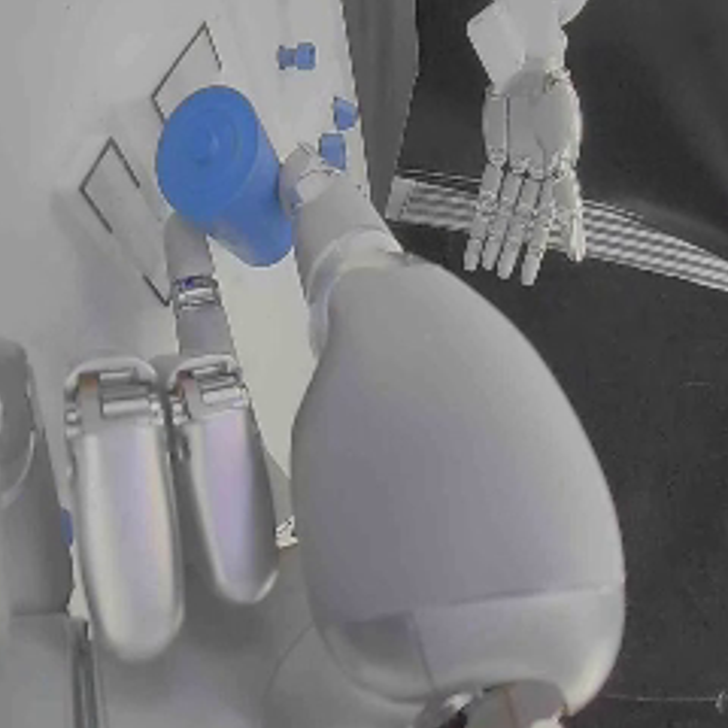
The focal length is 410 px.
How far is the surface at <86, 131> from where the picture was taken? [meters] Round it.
~0.10 meters
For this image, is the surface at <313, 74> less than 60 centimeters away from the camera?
Yes
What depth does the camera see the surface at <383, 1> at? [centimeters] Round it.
~43 centimeters
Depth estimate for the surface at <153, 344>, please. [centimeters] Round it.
~15 centimeters
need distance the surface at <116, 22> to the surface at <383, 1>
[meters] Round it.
~0.44 meters
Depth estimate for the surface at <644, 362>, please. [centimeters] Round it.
~86 centimeters
